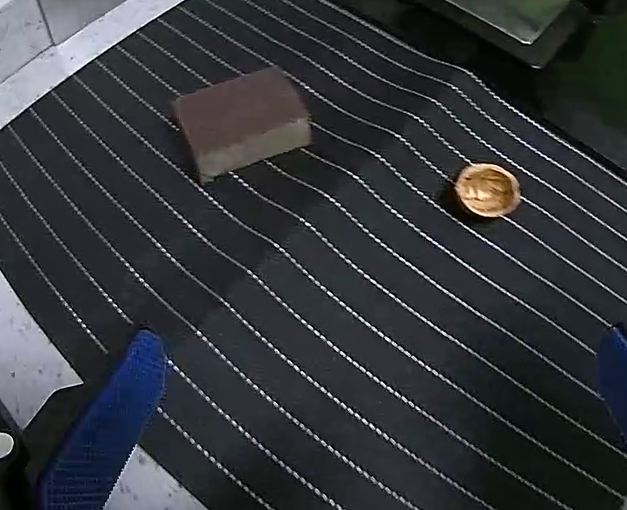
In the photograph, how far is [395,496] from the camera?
22.7 cm

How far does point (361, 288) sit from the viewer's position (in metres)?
0.274

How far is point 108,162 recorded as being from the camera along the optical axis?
310mm

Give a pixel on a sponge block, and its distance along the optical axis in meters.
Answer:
(243,122), 0.292 meters

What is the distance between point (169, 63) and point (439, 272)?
0.761 feet

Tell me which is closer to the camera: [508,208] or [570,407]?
[570,407]

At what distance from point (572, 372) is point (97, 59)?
0.372 meters

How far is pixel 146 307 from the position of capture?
26.8 centimetres

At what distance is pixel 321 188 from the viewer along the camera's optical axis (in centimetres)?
30.1

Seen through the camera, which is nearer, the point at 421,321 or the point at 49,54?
the point at 421,321

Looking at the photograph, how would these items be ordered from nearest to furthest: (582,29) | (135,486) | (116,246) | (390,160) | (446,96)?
(135,486)
(116,246)
(390,160)
(446,96)
(582,29)

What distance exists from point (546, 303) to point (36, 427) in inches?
10.12

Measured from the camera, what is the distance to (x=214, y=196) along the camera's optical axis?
29.9 cm

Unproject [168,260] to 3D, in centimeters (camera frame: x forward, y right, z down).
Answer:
(28.0, -7.8, 0.4)

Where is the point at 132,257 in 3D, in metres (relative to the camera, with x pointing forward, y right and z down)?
(0.281, -0.099, 0.003)

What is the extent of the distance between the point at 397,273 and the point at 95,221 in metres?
0.173

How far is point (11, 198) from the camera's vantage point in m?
0.297

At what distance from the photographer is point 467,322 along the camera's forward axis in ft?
0.872
